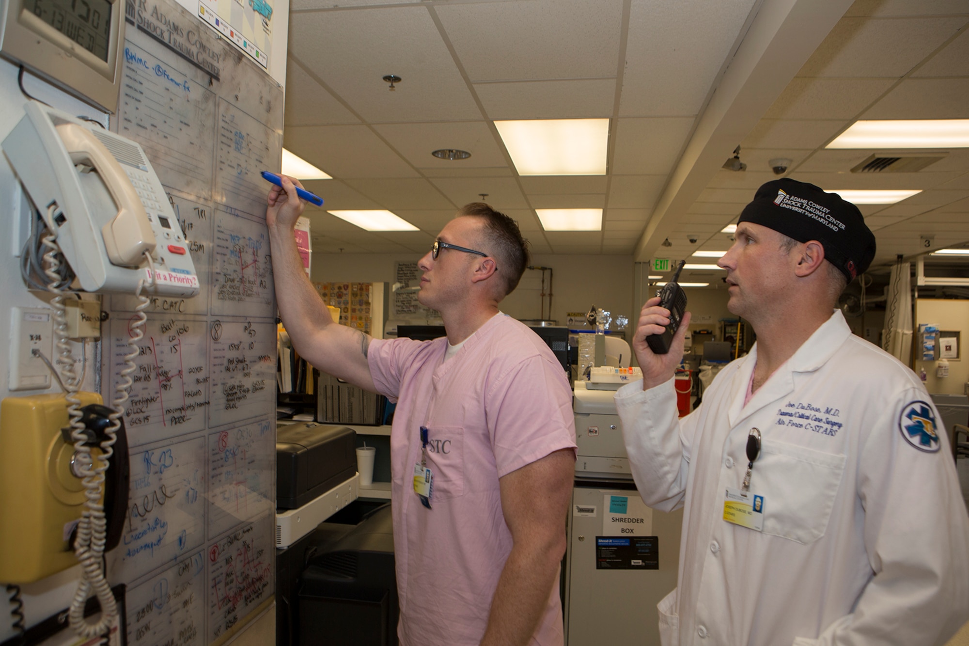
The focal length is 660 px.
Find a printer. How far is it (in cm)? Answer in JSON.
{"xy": [601, 425], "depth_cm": 198.5}
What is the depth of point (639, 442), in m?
1.218
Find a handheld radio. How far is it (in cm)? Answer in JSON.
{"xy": [675, 312], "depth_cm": 125.9}
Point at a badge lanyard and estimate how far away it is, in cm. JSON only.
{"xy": [423, 472], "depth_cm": 115.4}
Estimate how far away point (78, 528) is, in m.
0.713
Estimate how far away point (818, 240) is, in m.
1.085
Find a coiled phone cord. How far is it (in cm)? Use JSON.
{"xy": [86, 469], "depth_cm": 71.7}
